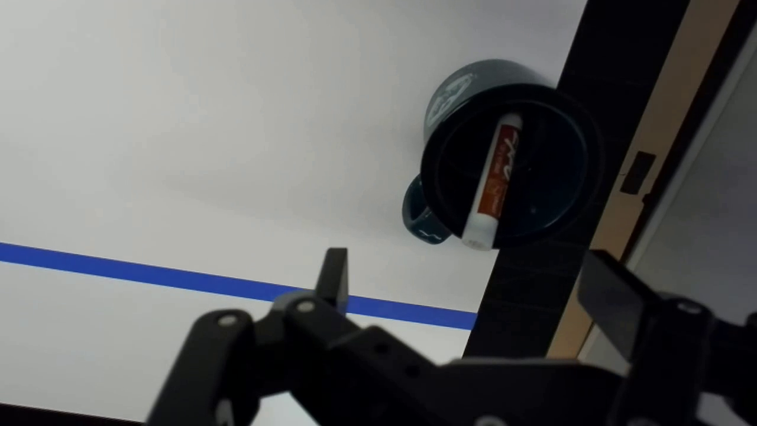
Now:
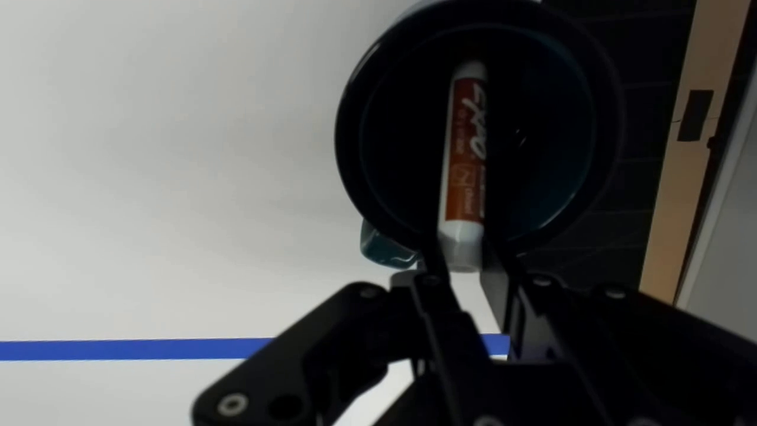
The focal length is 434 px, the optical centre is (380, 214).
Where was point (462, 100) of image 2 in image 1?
[504, 139]
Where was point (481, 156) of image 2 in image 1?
[507, 178]
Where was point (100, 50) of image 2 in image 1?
[233, 40]
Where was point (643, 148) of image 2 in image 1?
[601, 194]
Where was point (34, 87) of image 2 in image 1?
[168, 54]
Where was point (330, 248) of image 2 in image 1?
[361, 224]
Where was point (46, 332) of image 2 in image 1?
[96, 251]
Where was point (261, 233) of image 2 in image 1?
[311, 202]
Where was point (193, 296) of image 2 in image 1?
[237, 242]
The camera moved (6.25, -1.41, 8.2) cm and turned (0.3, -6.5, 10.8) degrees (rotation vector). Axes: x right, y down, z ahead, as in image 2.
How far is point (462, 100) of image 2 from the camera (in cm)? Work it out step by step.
Match in image 1: (504, 139)
Lens distortion: small
With the camera's turn undone = (504, 139) rotated by (-0.3, 6.5, -10.8) degrees = (542, 111)
Parallax in x = 542 − 462 = 80 px
Pixels from centre = 542 − 380 = 162 px
Depth = (focal length × move right − pixels from centre × move ahead) ÷ parallax = (434 × 6.25 − 162 × 8.2) ÷ 80 = (2712.5 − 1328.4) ÷ 80 = 1384.1 ÷ 80 = 17.3 cm
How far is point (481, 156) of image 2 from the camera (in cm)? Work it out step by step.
Match in image 1: (507, 178)
Lens distortion: small
With the camera's turn undone = (507, 178) rotated by (-0.3, 6.5, -10.8) degrees = (553, 150)
Parallax in x = 553 − 481 = 72 px
Pixels from centre = 553 − 380 = 173 px
Depth = (focal length × move right − pixels from centre × move ahead) ÷ parallax = (434 × 6.25 − 173 × 8.2) ÷ 72 = (2712.5 − 1418.6) ÷ 72 = 1293.9 ÷ 72 = 18.0 cm
